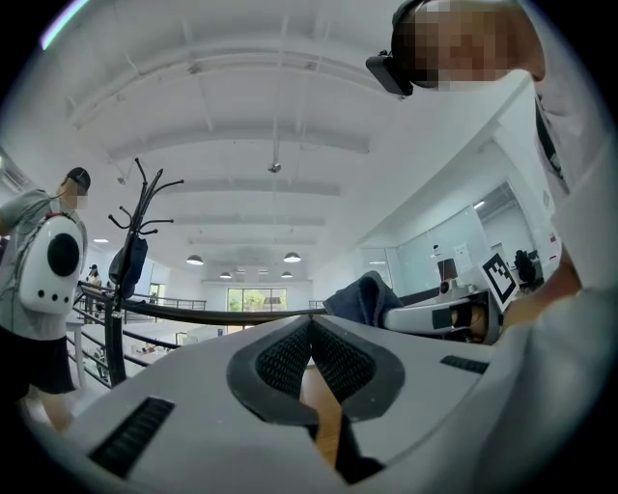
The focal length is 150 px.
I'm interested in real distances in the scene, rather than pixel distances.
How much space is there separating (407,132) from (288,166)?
2.974m

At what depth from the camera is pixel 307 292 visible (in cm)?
908.6

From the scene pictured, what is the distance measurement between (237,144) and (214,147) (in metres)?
0.575

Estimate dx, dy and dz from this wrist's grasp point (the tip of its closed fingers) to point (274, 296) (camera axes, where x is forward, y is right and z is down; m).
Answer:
(8.927, -2.299, 3.097)

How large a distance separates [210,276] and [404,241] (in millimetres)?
10701

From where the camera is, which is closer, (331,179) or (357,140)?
(357,140)

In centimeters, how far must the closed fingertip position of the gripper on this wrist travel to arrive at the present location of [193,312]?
106.0

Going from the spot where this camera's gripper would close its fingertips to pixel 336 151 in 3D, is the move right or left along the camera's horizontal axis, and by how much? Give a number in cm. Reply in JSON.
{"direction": "right", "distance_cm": 66.6}

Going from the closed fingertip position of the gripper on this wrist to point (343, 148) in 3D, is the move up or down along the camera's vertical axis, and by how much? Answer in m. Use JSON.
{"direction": "up", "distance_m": 2.435}

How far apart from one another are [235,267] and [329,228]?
655.2 centimetres

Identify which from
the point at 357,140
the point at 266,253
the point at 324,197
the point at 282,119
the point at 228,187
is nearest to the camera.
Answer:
the point at 282,119

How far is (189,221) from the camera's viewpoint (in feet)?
15.999

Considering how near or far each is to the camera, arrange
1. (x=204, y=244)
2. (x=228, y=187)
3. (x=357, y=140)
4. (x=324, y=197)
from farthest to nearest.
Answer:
(x=204, y=244), (x=324, y=197), (x=228, y=187), (x=357, y=140)

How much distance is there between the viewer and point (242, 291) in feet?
29.164

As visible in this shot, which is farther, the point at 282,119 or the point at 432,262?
the point at 432,262

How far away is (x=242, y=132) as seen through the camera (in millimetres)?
2539

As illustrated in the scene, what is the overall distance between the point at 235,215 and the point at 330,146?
4.439 meters

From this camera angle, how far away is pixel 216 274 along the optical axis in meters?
8.386

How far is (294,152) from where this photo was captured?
3.273 metres

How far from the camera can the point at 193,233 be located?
5652 mm

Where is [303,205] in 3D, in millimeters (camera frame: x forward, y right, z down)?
(5383, -244, -1601)

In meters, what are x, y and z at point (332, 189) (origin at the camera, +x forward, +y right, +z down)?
(4.669, 0.756, -1.975)

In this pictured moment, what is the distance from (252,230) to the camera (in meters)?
6.230

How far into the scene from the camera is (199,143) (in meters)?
2.383

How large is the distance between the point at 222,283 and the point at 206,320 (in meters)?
9.491

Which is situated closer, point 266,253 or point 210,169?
point 210,169

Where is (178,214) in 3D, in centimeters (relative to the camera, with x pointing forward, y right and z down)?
(451.9, -519.9, -132.6)
